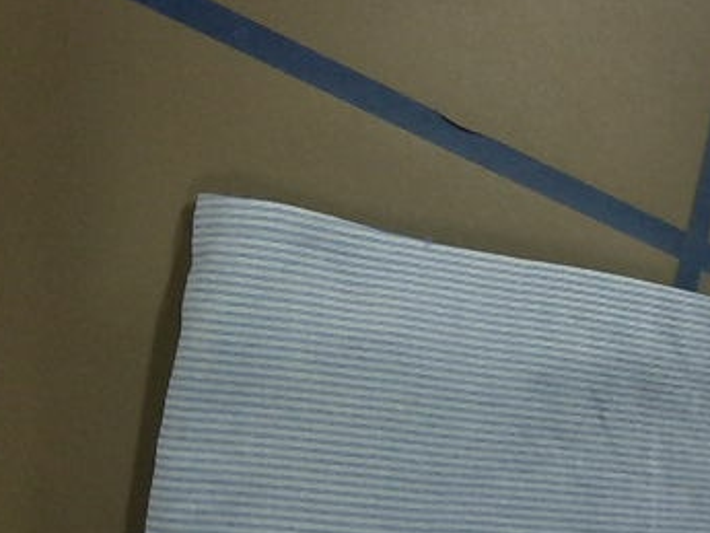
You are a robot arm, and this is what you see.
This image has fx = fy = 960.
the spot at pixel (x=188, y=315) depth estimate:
25.0 cm
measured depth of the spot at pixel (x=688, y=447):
29.9 cm
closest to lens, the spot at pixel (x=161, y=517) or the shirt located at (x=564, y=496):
The spot at pixel (x=161, y=517)
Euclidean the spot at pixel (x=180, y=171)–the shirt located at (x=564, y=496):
14.6 cm
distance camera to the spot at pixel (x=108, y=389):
24.7 cm
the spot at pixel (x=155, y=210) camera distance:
25.7 cm
